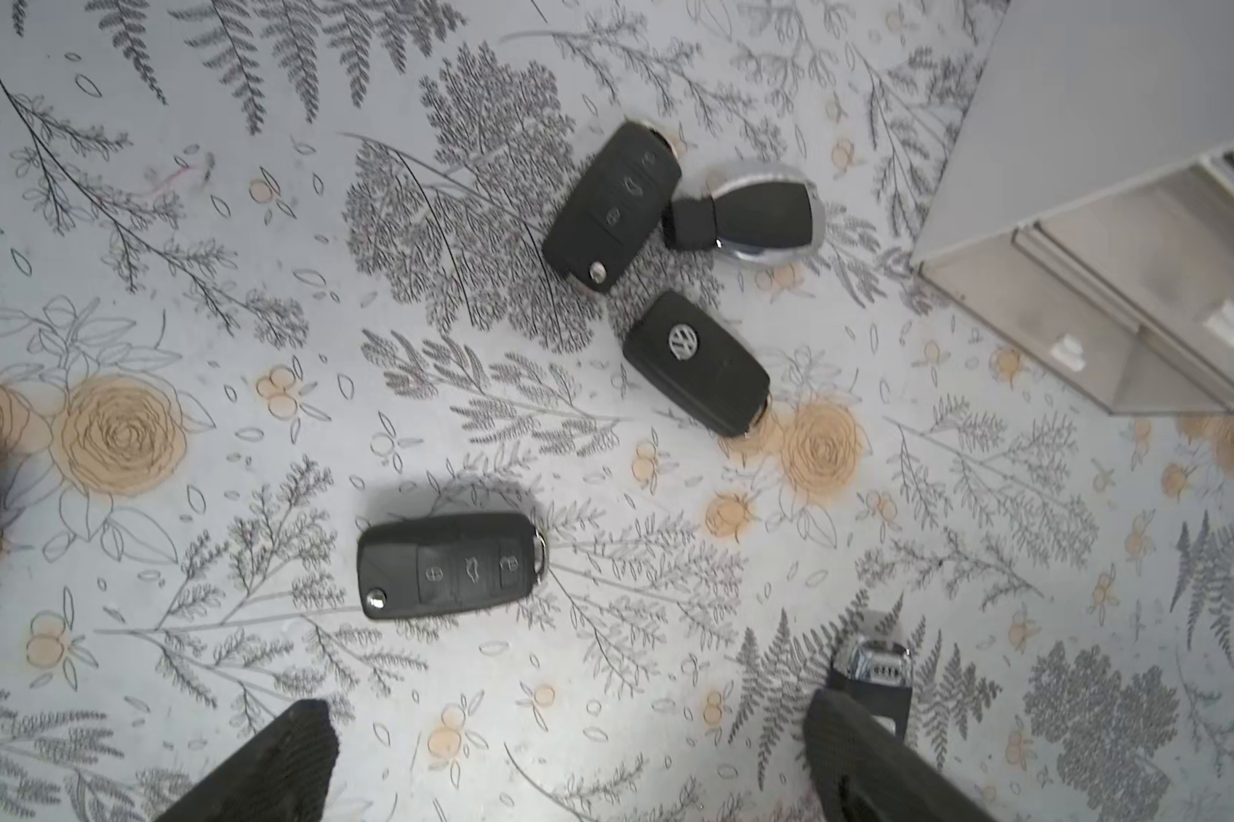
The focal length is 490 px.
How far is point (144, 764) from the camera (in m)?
0.173
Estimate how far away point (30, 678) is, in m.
0.165
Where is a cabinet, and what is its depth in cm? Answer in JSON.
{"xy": [1102, 227], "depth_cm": 18.0}
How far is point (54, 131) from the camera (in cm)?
16.3
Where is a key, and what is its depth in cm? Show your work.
Pixel: (452, 565)
Opposite edges: (446, 514), (456, 613)
Size in pixels = sqrt((456 - 446)**2 + (613 - 514)**2) = 100 px
Real size ~ 3.4 cm
Distance = focal length * real size / size in pixels = 490 * 3.4 / 100 = 16.7 cm
